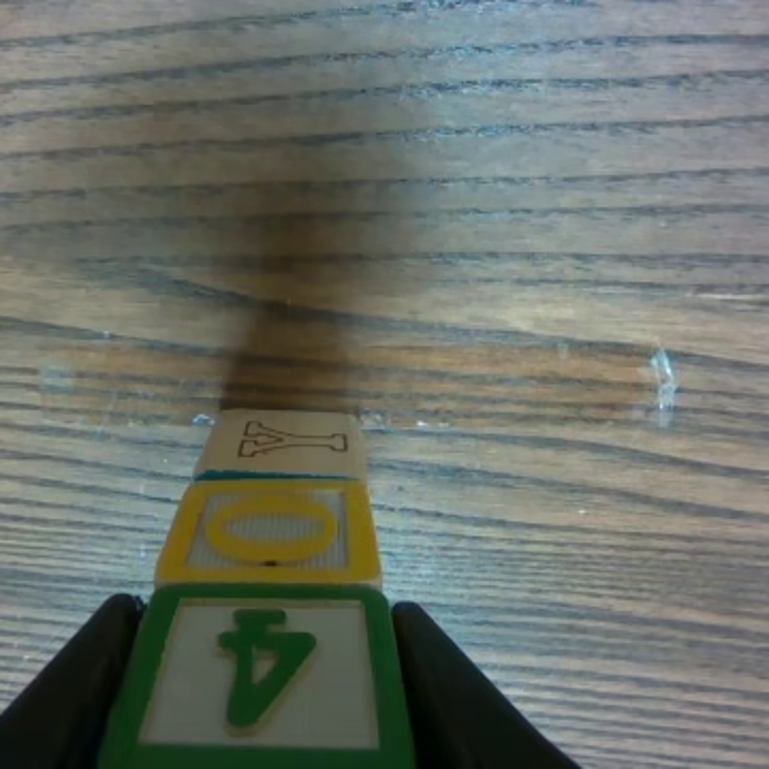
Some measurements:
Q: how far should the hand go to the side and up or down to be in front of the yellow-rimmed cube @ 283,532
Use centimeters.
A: left: 0.0 centimeters; up: 1.2 centimeters
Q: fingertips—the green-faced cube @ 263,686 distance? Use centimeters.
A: 2.6 centimeters
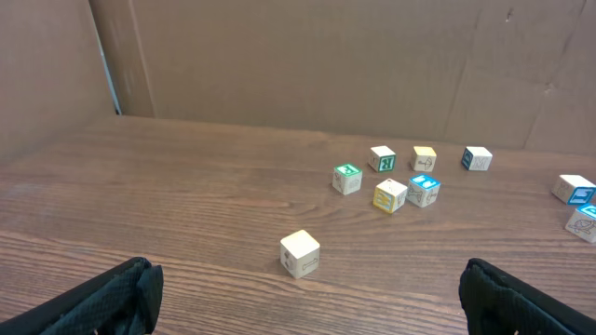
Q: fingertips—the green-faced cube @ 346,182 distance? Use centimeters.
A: 32.9 centimeters
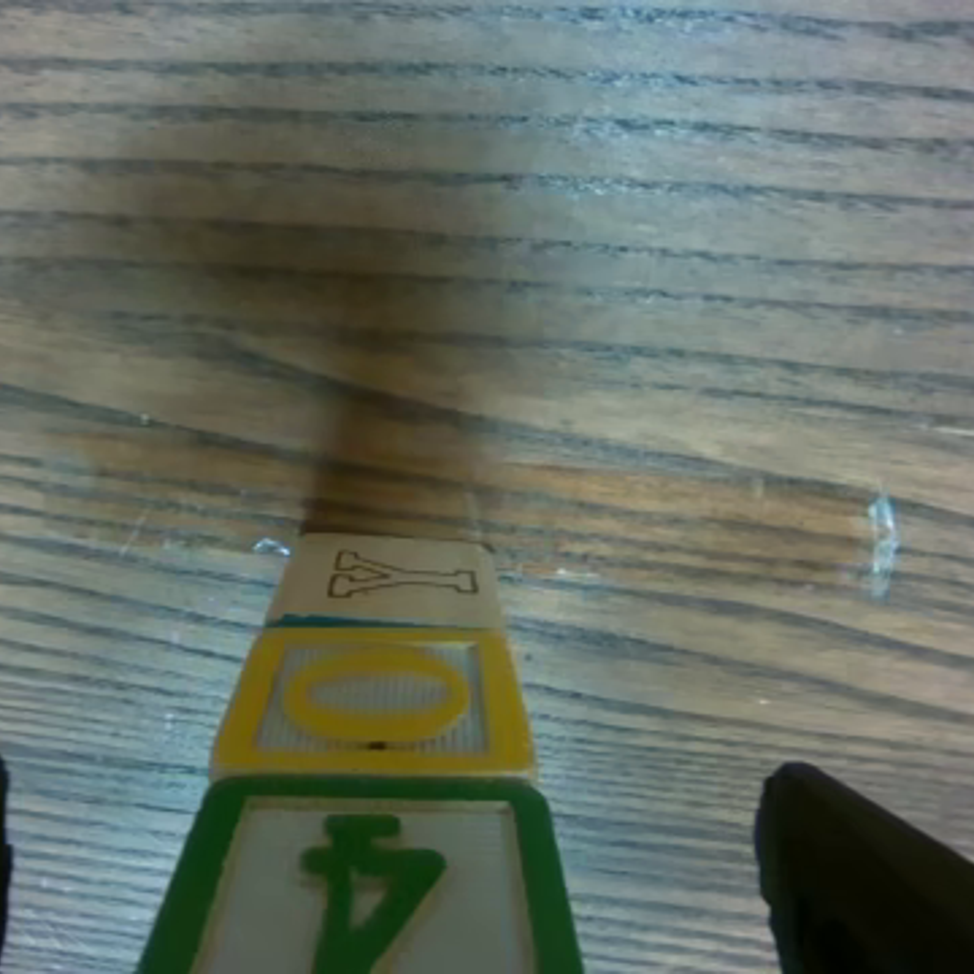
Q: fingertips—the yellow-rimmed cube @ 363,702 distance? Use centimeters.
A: 1.4 centimeters
